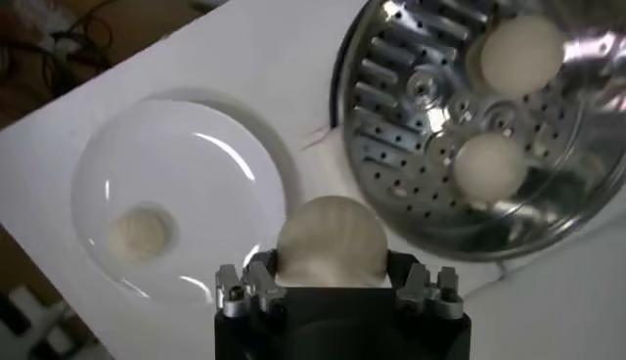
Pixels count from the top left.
I want to know how far pixel 517,175 is from the camera.
Options: 13 cm | 32 cm | 51 cm | 21 cm

32 cm

I want to know how far pixel 273,35 is from the camera.
Options: 13 cm | 46 cm | 24 cm

46 cm

I want to know how far pixel 453,70 is from the camera.
Options: 76 cm | 35 cm

35 cm

